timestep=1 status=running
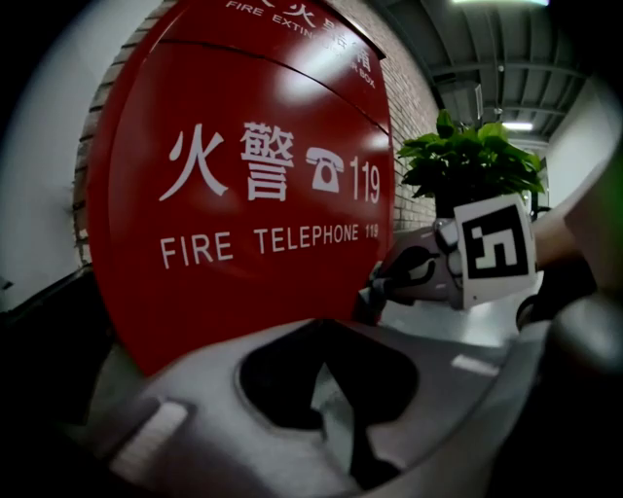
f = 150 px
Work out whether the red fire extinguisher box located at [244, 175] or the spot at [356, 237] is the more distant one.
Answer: The spot at [356, 237]
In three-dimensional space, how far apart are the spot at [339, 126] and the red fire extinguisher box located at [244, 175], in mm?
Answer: 116 mm
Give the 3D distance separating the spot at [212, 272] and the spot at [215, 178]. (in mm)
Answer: 60 mm
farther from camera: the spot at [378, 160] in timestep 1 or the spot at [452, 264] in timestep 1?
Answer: The spot at [378, 160] in timestep 1
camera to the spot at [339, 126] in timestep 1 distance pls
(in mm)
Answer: 129 mm
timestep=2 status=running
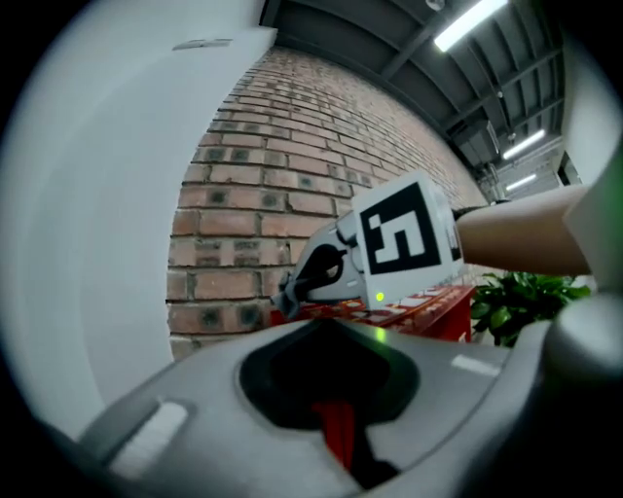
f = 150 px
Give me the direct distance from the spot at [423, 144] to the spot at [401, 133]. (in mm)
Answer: 333 mm
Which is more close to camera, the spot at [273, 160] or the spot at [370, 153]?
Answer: The spot at [273, 160]
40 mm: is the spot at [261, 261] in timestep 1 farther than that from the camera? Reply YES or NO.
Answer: YES
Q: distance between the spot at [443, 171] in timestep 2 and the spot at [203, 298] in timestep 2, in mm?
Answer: 1598 mm
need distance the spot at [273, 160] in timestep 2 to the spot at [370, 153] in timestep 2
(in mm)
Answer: 390 mm
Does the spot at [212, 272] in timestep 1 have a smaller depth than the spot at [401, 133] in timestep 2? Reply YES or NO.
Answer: YES
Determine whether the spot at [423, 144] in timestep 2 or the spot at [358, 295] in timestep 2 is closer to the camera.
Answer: The spot at [358, 295] in timestep 2
